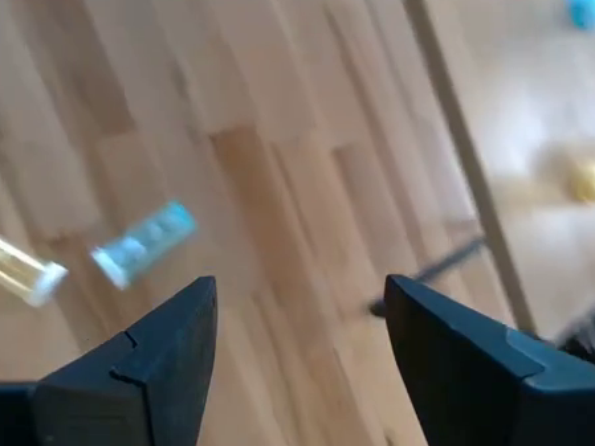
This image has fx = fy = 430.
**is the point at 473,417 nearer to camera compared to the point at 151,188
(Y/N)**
Y

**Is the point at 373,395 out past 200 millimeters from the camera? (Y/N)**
Y

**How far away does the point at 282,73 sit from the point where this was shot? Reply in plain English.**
Around 333 millimeters.

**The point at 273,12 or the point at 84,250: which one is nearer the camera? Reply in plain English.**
The point at 84,250, it seems.

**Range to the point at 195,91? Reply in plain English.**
300 millimeters.

